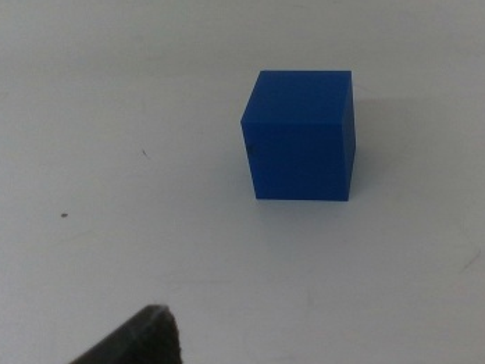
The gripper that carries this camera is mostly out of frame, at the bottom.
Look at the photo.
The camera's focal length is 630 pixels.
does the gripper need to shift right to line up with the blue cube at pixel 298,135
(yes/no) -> no
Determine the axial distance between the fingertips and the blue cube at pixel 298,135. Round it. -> 20 centimeters
